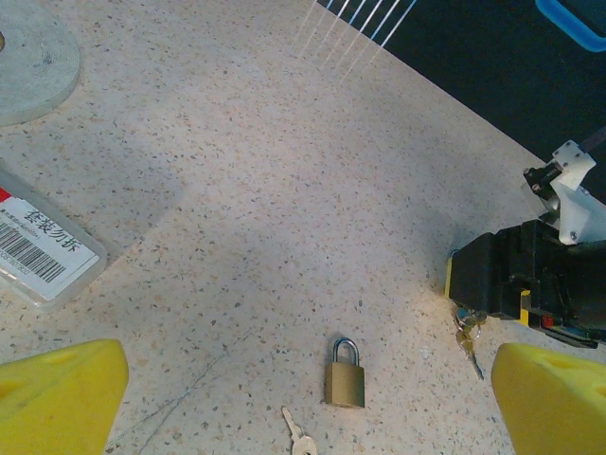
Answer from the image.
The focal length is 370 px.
1. Turning the image 90 degrees clockwise, in which half would the grey disc land, top or bottom? Return JSON.
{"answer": "top"}
2. If the grey disc got shoved toward the silver key at (301, 440), would it move to the right from the camera's view? Return JSON.
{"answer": "yes"}
3. Treating the picture as a map oriented with south at the top, which is further south: the silver key at (301, 440) or the grey disc? Return JSON.
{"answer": "the grey disc"}
